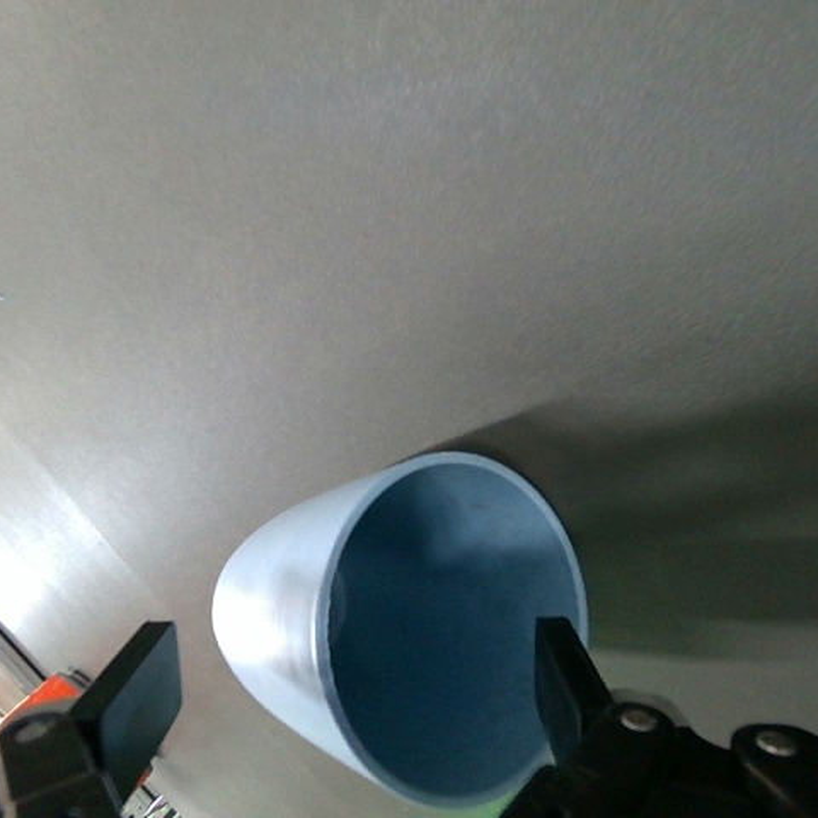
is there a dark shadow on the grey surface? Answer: yes, there's a dark shadow on the right side of the surface.
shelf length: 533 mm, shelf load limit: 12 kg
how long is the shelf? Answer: the shelf is 533 mm long.
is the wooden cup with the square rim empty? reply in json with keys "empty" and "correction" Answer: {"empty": true, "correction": "the cup's rim is round, not square, and it looks light blue and smooth rather than wooden"}
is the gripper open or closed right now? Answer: it's open
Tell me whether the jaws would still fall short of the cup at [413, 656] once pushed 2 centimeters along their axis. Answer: Yes.
